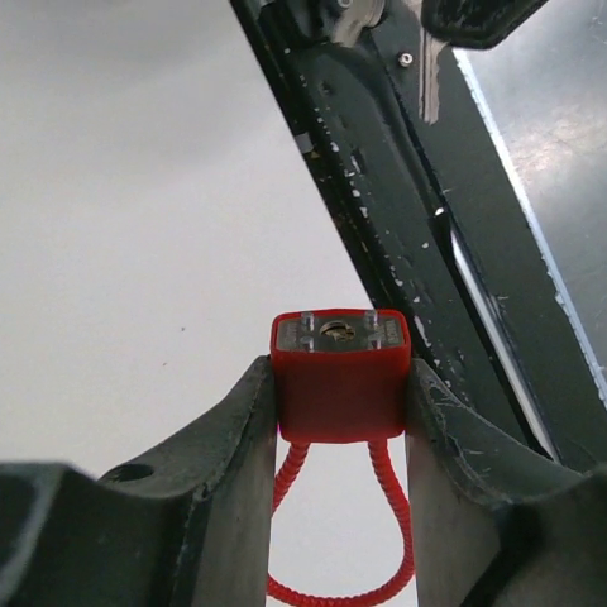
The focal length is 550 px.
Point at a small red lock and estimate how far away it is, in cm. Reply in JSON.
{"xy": [340, 348], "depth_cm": 12.7}
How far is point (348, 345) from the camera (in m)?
0.127
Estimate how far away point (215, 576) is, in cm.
7.0
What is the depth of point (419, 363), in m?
0.139
